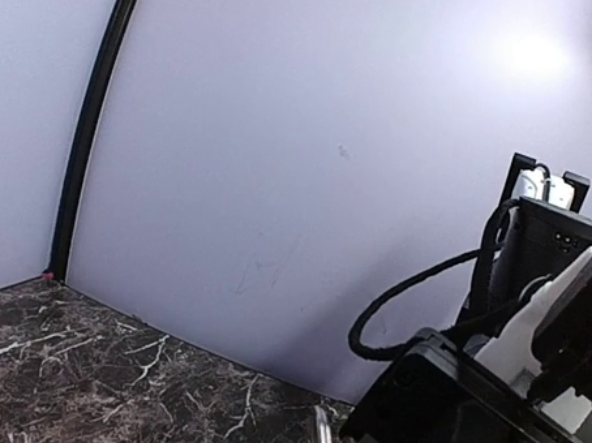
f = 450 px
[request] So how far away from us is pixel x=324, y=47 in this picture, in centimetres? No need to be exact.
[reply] 73 cm.
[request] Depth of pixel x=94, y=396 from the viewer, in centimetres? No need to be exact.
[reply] 51 cm.
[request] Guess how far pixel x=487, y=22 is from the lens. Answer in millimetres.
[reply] 662 mm.
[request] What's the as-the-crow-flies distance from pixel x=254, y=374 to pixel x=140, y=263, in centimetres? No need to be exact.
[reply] 32 cm.
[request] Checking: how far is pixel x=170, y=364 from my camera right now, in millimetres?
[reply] 660 mm.
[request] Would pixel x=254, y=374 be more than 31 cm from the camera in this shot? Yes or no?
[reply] Yes.
